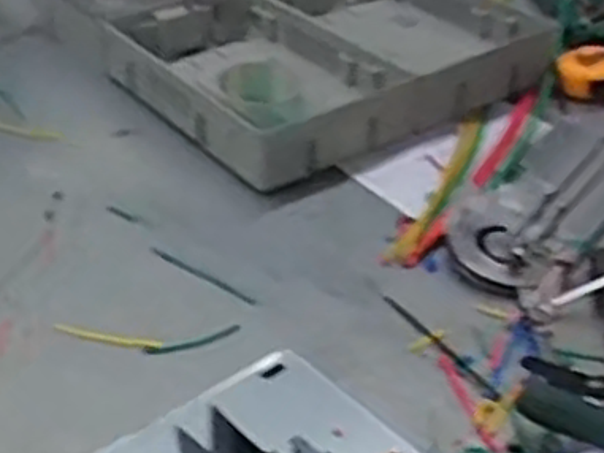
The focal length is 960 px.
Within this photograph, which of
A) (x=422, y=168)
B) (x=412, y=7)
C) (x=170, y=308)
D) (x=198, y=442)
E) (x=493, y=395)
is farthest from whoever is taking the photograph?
(x=412, y=7)

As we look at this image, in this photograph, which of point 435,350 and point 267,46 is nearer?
point 435,350

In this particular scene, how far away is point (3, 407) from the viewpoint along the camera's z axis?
641 millimetres

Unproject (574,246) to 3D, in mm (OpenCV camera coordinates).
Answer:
(213, 17, 801)

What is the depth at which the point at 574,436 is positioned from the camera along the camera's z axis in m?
0.605

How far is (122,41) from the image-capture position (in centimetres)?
97.6

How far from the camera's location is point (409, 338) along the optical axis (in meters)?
0.705

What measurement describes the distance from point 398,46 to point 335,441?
2.013 feet

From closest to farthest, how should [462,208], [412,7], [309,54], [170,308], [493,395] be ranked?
[493,395]
[170,308]
[462,208]
[309,54]
[412,7]

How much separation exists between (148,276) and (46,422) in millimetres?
162

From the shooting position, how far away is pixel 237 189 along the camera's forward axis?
2.806ft

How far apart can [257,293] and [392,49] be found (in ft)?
1.541

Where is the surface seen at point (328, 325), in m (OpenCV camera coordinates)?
(0.019, 0.072, 0.708)

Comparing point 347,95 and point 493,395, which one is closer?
point 493,395

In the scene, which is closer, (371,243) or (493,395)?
(493,395)

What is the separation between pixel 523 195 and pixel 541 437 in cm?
25.8

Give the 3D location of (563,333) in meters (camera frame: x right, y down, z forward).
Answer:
(0.182, 0.076, 0.711)

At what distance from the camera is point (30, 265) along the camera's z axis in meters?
0.760

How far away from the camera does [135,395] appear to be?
2.141 feet

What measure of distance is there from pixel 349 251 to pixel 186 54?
14.21 inches

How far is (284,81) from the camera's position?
929mm

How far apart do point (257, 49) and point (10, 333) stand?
1.508 ft

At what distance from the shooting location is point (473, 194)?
819mm
